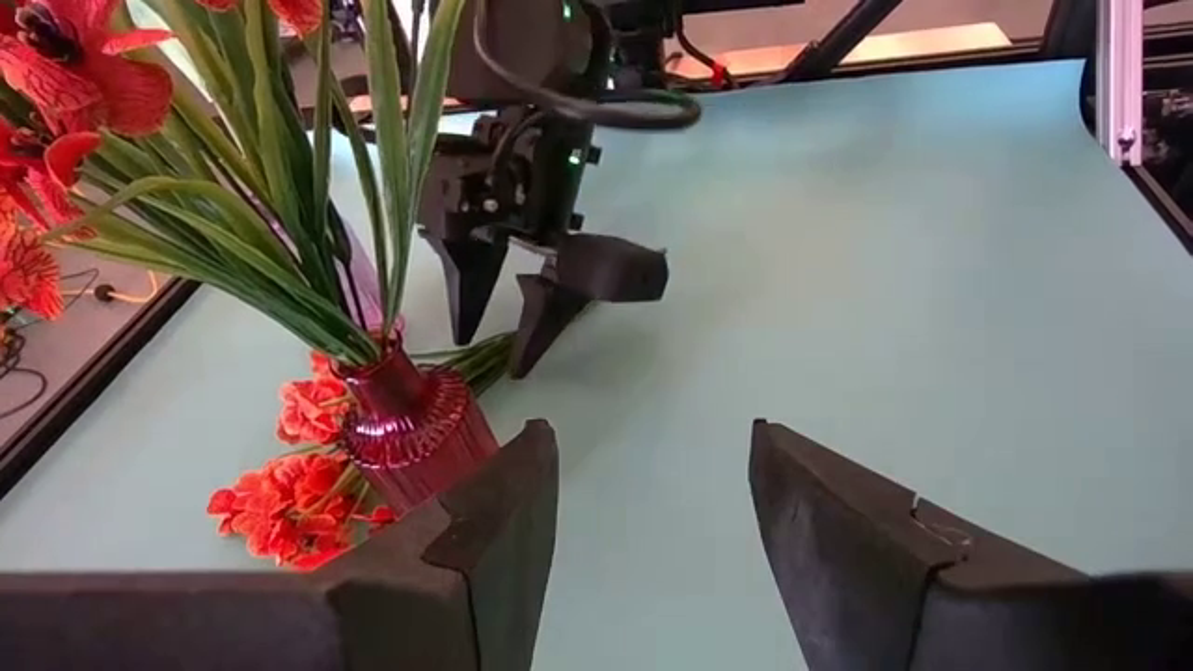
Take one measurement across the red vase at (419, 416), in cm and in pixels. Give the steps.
Real span ~ 5.7 cm
Opposite edges: (349, 453), (469, 390)
Span in the image = sqrt((469 - 349)**2 + (453 - 390)**2) = 136 px
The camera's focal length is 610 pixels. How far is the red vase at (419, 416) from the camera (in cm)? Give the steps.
Depth = focal length * real span / span in the image = 610 * 5.7 / 136 = 25.6 cm
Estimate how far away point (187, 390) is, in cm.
43.3
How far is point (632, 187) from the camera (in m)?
0.517
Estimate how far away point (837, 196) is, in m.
0.457
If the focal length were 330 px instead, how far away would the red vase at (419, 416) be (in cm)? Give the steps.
Depth = focal length * real span / span in the image = 330 * 5.7 / 136 = 13.8 cm
